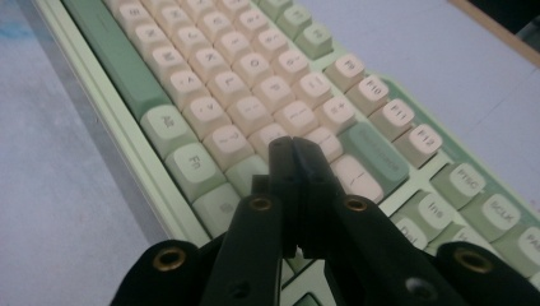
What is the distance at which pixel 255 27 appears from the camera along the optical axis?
160 millimetres

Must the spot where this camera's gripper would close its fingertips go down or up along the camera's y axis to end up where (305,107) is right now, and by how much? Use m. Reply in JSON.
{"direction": "up", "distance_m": 0.031}

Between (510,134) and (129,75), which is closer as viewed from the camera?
(129,75)

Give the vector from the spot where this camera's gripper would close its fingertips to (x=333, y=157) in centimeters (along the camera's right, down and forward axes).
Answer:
(2.1, -0.6, 1.8)

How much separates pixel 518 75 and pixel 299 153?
1.022ft

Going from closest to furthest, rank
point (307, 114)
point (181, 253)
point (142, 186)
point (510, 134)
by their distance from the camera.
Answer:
point (181, 253), point (142, 186), point (307, 114), point (510, 134)

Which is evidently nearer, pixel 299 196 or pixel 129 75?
pixel 299 196

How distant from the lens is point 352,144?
0.133m

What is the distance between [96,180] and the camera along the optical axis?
0.424 feet

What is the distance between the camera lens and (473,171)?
13.3 cm

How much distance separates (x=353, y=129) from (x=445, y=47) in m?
0.209

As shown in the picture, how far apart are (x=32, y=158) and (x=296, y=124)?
12.5 cm

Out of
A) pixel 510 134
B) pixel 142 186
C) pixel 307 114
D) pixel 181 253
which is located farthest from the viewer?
pixel 510 134

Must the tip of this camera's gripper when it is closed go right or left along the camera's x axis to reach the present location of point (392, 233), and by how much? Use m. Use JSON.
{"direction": "right", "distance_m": 0.019}

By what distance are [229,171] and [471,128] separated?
0.204 metres

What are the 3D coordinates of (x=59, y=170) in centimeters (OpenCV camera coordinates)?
(-9.8, 0.8, 12.8)

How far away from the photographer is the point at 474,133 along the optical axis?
8.42 inches

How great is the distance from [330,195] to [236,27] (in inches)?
5.01

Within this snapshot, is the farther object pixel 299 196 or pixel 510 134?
pixel 510 134

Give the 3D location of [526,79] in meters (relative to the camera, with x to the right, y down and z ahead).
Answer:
(0.257, -0.074, 0.274)

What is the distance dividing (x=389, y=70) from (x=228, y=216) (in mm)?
192

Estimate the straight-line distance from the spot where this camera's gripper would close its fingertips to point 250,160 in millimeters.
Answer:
19

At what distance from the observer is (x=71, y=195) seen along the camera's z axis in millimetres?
123

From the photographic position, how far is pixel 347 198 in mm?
75

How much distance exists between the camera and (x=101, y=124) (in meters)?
0.144

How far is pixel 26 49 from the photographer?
0.157 m

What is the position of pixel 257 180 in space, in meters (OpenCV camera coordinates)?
(-0.003, 0.008, 0.088)
